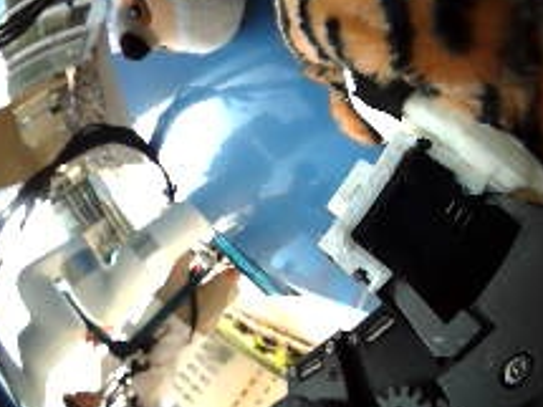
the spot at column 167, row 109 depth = 20.8 centimetres
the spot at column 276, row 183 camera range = 17.1 centimetres
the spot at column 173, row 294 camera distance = 80.8 centimetres
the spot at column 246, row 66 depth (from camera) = 11.7 centimetres
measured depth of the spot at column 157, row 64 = 17.1 centimetres
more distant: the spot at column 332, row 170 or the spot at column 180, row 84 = the spot at column 180, row 84
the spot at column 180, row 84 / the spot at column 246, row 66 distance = 9.7 centimetres
